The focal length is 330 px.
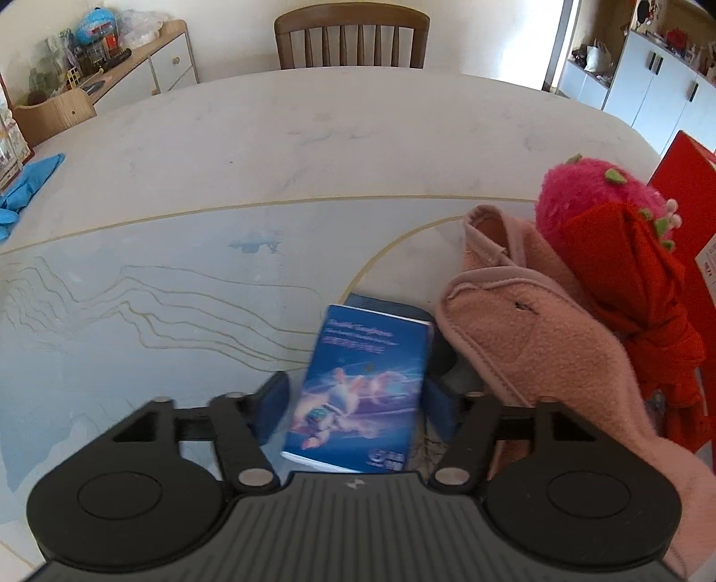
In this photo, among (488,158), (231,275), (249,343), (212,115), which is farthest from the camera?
(212,115)

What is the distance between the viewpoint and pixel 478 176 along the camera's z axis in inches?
10.16

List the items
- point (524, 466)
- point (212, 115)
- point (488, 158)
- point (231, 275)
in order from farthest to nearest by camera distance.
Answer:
1. point (212, 115)
2. point (488, 158)
3. point (231, 275)
4. point (524, 466)

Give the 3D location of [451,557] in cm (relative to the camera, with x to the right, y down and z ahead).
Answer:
(1.5, 4.0, 3.9)

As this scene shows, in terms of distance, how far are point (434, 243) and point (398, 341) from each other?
0.098 meters

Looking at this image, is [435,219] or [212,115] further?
[212,115]

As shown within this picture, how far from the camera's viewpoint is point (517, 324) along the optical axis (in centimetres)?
12.6

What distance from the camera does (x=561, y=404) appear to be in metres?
0.083

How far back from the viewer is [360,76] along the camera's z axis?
37.2 cm

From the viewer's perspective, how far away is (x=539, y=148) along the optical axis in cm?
29.4

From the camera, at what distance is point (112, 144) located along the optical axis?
318 mm

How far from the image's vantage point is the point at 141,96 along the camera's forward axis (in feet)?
1.859

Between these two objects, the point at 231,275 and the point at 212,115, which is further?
the point at 212,115

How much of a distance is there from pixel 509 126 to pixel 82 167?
52.7cm

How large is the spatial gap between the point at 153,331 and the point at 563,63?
328.0 centimetres

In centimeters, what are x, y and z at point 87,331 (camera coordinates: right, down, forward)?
(-18.8, 2.4, 17.9)

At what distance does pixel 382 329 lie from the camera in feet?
0.480

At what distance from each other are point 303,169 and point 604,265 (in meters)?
0.228

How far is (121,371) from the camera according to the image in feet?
0.541

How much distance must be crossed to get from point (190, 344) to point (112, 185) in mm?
230

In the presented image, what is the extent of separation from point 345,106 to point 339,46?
741 mm

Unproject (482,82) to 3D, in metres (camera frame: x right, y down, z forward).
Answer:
(0.184, -0.310, 0.384)
